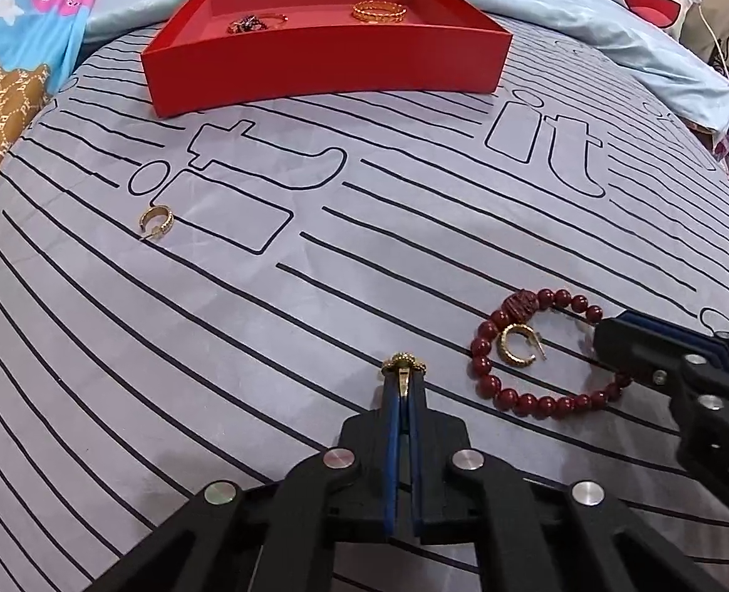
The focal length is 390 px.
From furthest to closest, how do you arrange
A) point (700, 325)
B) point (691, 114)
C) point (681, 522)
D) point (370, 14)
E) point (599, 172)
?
1. point (691, 114)
2. point (370, 14)
3. point (599, 172)
4. point (700, 325)
5. point (681, 522)

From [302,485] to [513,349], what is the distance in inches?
3.90

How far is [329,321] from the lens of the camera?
0.142 meters

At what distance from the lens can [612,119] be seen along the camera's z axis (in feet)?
0.811

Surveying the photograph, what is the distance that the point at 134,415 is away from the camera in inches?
4.60

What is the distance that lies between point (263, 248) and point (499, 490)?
0.129 metres

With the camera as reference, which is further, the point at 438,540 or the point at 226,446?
the point at 226,446

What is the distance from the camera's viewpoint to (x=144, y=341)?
0.133 metres

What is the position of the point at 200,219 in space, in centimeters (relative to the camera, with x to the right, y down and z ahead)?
(-7.7, -3.5, 16.5)

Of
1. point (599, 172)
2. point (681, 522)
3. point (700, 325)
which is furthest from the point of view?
point (599, 172)

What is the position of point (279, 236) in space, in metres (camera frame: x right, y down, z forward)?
(-0.037, -0.025, 0.161)

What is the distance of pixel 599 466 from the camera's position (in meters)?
0.113

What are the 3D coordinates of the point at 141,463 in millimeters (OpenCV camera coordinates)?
(-79, 58, 108)

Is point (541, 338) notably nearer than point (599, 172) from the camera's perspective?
Yes

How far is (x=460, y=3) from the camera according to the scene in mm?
251

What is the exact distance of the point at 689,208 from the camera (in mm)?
197

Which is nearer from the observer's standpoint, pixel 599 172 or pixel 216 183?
pixel 216 183

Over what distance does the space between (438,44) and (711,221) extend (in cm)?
23.5

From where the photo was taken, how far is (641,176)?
0.680 feet

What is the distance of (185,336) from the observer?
0.135 metres

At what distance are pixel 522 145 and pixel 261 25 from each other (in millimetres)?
255

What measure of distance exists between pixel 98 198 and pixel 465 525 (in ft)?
0.720

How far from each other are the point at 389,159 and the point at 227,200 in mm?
84
